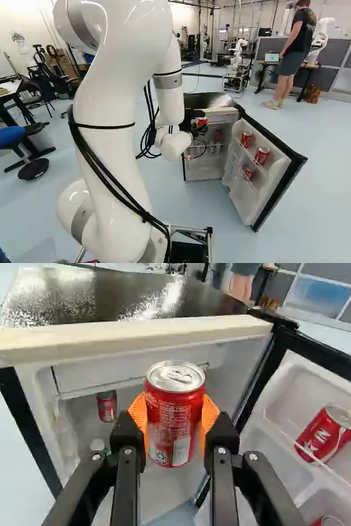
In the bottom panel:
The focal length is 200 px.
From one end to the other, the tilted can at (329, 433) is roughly 10.7 centimetres.
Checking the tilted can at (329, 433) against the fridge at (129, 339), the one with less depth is the fridge.
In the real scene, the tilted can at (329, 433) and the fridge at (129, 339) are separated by 33.7 centimetres, point to point.
